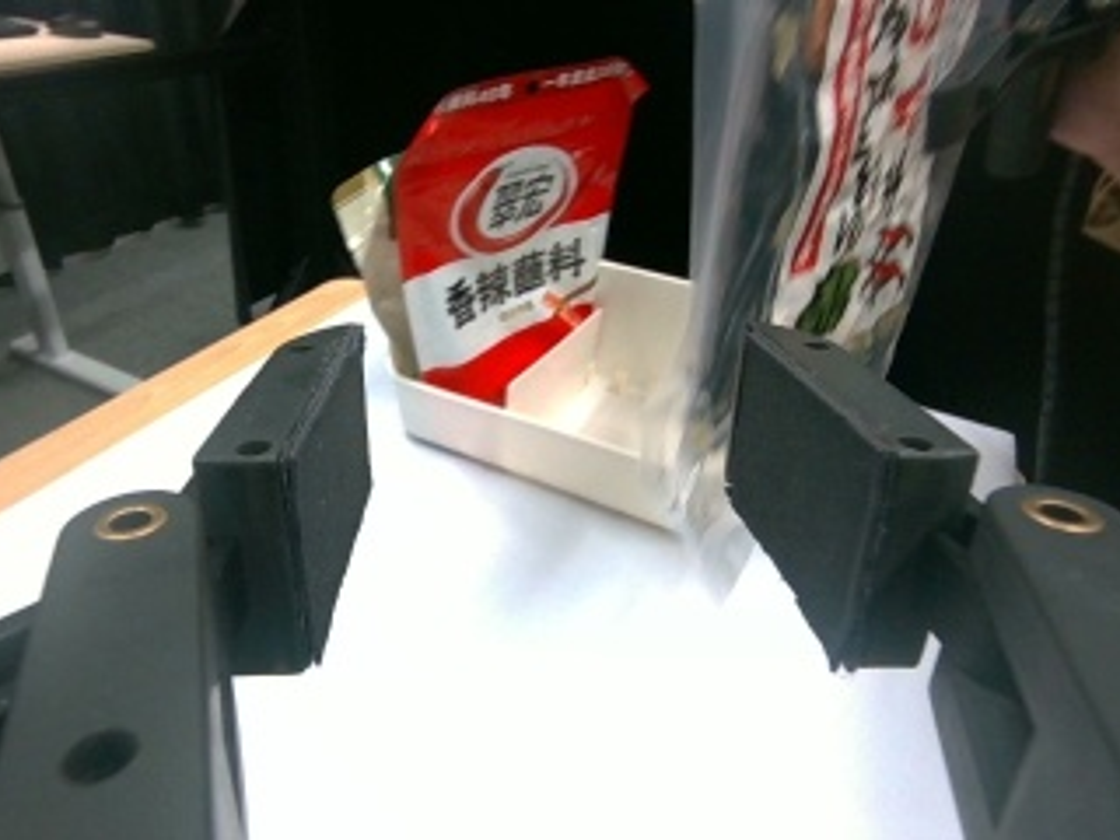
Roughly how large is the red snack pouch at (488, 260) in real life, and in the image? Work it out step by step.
Real size ≈ 18.1 cm
Opposite edges: (456, 390), (536, 71)
Size in the image = √((536 − 456)² + (390 − 71)²) = 329 px
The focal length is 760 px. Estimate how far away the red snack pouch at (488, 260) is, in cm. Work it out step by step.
Depth = focal length × real size / size in the image = 760 × 18.1 / 329 = 41.8 cm
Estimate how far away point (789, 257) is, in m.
0.218
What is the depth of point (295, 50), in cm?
133.3
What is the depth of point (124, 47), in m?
1.228
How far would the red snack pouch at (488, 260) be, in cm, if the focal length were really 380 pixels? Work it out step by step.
Depth = focal length × real size / size in the image = 380 × 18.1 / 329 = 20.9 cm
